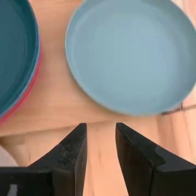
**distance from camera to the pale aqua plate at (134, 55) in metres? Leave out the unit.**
0.253

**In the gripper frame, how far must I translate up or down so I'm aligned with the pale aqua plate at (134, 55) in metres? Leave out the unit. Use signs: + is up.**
+0.025

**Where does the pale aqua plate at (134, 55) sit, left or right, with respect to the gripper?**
right

